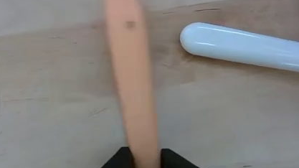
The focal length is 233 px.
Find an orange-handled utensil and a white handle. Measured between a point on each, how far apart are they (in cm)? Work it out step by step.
Orange-handled utensil: pixel (129, 73), depth ~ 10.5 cm
White handle: pixel (266, 47), depth ~ 10.3 cm
Difference in the image plane ~ 6.2 cm
Depth difference = 10.5 - 10.3 = 0.2 cm
Total distance = sqrt(difference in the image plane**2 + depth difference**2) = sqrt(6.2**2 + 0.2**2) = 6.2 cm
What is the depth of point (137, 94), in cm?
10.5
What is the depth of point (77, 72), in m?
0.111
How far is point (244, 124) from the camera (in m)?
0.108
